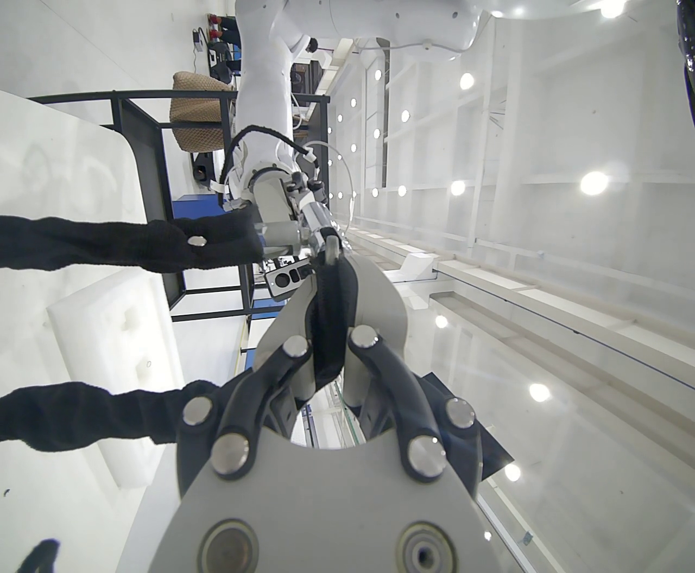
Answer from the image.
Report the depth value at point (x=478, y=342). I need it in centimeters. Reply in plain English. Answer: The distance between the lens and point (x=478, y=342) is 419.5 centimeters.
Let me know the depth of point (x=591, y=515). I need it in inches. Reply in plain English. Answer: In camera coordinates, point (x=591, y=515) has a depth of 96.6 inches.
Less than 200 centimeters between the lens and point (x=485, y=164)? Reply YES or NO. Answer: NO
